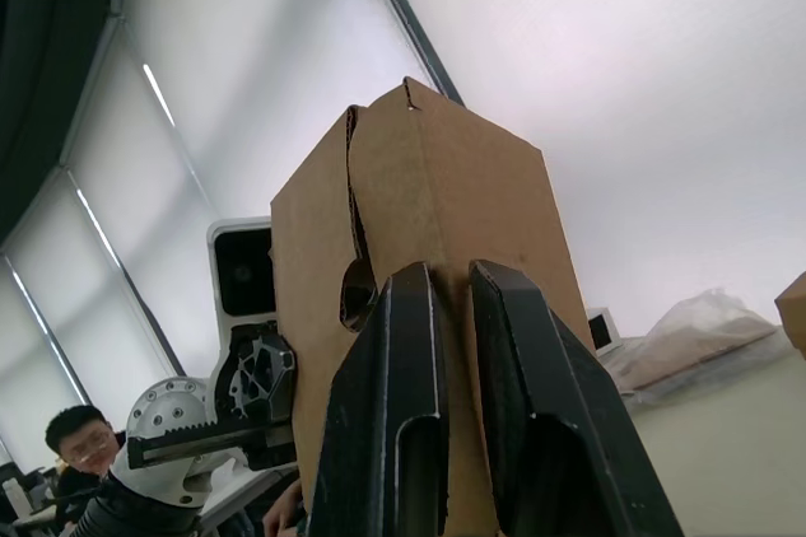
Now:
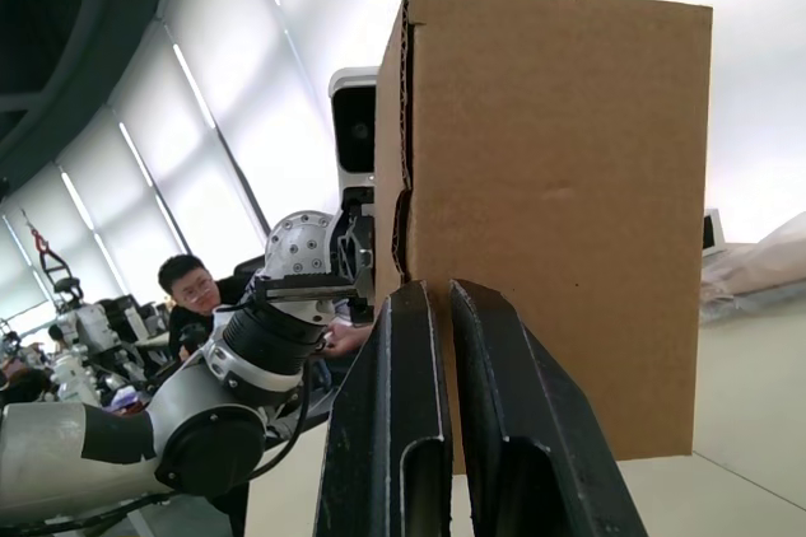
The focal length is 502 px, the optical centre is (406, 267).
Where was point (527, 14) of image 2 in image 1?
moved
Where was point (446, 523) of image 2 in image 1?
on the gripper
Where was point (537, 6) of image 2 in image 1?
moved
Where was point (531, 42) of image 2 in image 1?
moved
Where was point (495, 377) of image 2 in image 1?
on the gripper
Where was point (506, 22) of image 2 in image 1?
moved
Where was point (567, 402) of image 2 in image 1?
on the gripper
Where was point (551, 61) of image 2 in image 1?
moved
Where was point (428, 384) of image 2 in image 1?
on the gripper
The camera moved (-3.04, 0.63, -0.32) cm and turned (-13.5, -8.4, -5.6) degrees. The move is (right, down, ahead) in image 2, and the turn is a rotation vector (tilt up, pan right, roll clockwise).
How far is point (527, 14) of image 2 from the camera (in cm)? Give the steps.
Same point in image 1: it moved, so can't triangulate
Estimated depth ≈ 10.1 cm
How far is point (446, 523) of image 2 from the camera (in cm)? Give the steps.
Same point in image 1: it moves with the camera, so can't triangulate
Estimated depth ≈ 6.4 cm
